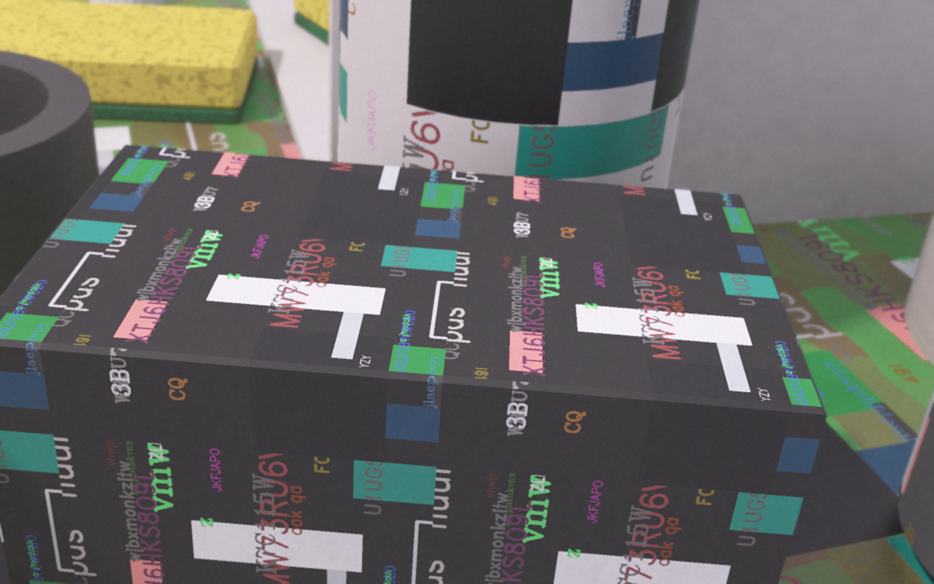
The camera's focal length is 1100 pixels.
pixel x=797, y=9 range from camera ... 35.1 cm
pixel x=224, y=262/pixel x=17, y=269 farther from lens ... pixel x=17, y=269
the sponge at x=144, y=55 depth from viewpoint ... 42.2 cm
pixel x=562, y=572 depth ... 17.8 cm
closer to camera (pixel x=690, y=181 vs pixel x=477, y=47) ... pixel x=477, y=47
